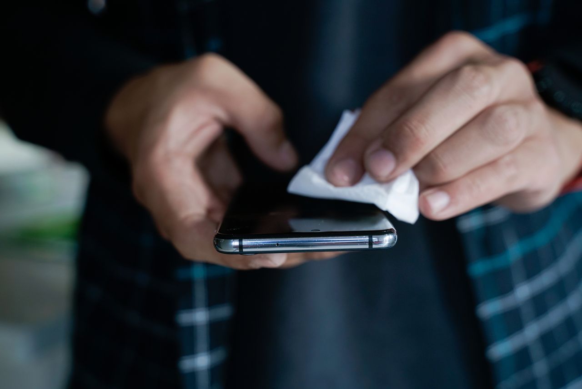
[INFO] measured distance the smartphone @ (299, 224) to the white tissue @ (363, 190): 4 centimetres
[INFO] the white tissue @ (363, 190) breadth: 5 centimetres
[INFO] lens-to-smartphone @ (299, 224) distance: 24 centimetres
